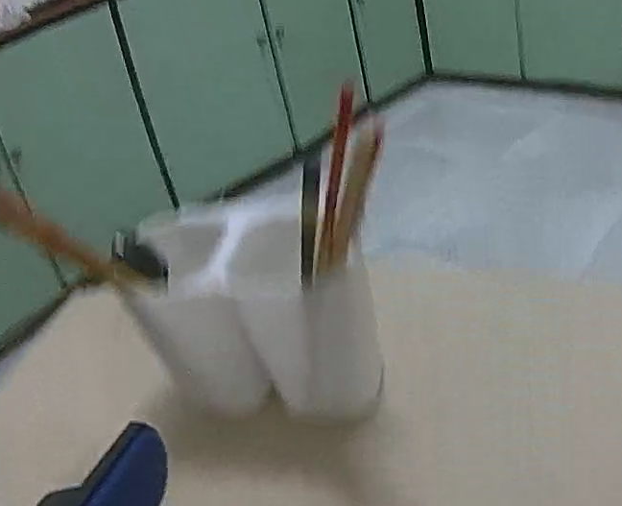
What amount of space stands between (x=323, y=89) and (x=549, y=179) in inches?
35.44

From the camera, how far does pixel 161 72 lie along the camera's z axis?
164.3 centimetres

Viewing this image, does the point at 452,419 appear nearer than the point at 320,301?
No

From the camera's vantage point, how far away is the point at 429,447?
0.334m

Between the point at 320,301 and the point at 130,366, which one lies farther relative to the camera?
the point at 130,366

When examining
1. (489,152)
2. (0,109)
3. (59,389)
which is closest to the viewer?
(59,389)

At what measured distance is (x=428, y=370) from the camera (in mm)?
388

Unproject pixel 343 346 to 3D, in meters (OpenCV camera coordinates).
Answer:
(0.018, 0.053, 0.335)

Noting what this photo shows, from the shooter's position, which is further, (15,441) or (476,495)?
(15,441)

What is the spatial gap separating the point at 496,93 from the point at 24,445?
224.3 centimetres

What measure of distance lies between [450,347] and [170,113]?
1481mm

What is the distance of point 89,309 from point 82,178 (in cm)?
111.5

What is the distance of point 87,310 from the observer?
22.23 inches

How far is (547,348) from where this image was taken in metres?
0.373

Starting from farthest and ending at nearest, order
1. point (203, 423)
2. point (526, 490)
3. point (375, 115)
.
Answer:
point (375, 115), point (203, 423), point (526, 490)

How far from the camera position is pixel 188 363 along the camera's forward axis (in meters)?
0.369

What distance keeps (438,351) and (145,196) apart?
1.464 meters

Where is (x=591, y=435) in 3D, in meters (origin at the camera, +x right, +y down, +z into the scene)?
(0.162, 0.108, 0.305)

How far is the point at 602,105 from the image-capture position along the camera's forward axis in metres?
1.957

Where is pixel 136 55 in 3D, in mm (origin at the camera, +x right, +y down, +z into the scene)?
(-514, -559, 1575)

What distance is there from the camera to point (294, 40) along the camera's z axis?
193.9cm

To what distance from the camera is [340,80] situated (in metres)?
2.138

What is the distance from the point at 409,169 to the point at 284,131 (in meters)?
0.469
